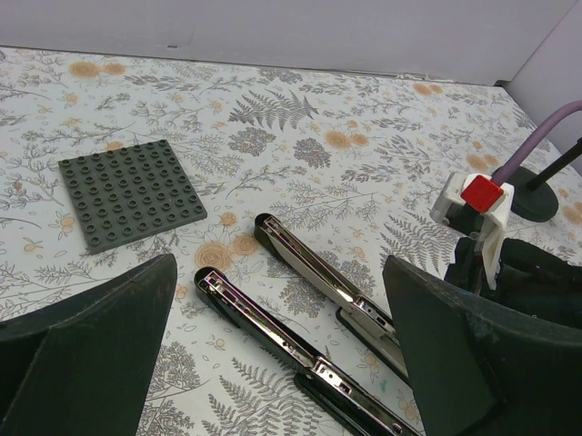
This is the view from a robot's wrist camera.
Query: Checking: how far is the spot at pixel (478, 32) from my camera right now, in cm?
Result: Roughly 72.4 cm from the viewpoint.
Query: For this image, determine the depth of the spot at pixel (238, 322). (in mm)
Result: I'd say 341 mm.
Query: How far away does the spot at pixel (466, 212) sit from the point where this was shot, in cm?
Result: It's about 23.5 cm away.
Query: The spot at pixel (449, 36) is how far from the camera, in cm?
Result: Depth: 71.5 cm.
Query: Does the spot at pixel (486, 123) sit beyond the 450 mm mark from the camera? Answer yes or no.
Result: Yes
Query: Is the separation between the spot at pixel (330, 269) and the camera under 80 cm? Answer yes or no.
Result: Yes
